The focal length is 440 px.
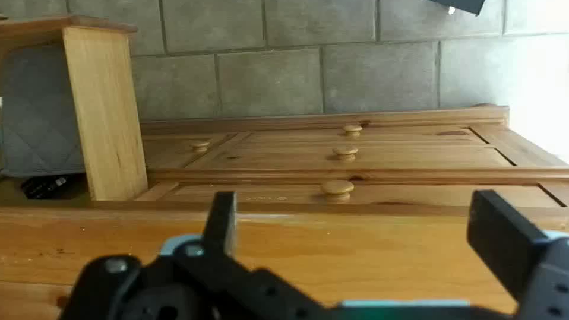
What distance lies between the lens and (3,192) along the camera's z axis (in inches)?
27.06

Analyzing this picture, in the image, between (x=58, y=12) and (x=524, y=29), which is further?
(x=58, y=12)

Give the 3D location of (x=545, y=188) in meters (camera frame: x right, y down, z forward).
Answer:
(0.341, 0.037, 0.581)

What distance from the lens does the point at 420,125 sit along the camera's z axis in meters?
1.08

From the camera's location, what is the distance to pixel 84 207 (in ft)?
1.50

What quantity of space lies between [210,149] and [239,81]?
1.395ft

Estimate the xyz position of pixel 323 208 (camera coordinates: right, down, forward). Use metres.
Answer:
(0.036, 0.045, 0.406)

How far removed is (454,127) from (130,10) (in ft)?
3.17

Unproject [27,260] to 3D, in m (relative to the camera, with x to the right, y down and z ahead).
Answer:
(-0.286, 0.111, 0.478)

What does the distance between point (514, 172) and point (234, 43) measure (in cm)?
85.7

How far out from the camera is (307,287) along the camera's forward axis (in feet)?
1.36

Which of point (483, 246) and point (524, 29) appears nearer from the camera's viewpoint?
point (483, 246)

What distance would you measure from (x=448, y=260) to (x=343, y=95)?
2.928 feet

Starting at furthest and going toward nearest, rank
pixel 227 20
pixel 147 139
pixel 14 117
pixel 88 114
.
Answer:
pixel 227 20, pixel 147 139, pixel 14 117, pixel 88 114

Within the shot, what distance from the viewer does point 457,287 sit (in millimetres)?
386

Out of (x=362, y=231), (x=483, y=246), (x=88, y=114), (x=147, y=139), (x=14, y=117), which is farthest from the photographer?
(x=147, y=139)

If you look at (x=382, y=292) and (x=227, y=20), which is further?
(x=227, y=20)

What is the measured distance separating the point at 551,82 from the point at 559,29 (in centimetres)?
13.0

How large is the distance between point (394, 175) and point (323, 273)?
0.28 metres

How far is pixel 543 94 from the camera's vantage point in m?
1.14

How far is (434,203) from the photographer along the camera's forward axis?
21.13 inches

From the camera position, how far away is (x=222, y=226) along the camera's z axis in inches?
5.11

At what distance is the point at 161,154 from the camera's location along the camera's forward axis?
35.09 inches
